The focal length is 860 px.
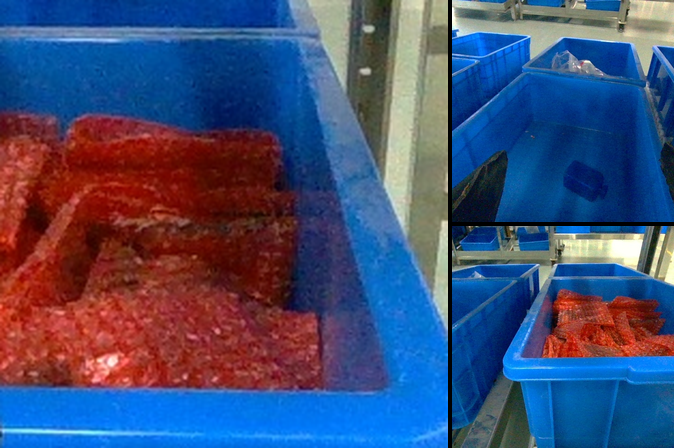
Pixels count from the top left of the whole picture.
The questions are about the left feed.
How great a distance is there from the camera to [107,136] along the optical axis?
535 mm

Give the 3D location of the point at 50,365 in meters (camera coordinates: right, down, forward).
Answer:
(-0.065, 0.053, 0.324)

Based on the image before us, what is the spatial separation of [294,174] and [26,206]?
0.547ft

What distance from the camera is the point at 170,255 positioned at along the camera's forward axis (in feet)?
1.64

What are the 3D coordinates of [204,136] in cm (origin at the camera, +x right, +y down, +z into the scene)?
(-1.2, -5.6, 55.1)

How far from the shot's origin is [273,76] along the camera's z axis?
0.62 m

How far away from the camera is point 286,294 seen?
0.51 meters

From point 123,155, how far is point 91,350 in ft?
0.75

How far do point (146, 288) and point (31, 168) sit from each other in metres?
0.12

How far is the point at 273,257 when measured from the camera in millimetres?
514

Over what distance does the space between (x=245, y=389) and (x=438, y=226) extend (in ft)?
2.06

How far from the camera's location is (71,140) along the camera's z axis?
1.752 ft

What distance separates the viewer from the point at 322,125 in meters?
0.38

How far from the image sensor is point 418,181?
87.1cm

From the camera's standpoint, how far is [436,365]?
0.19 m

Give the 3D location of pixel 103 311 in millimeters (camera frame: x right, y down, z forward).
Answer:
(-48, 36, 349)

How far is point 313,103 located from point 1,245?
0.593ft
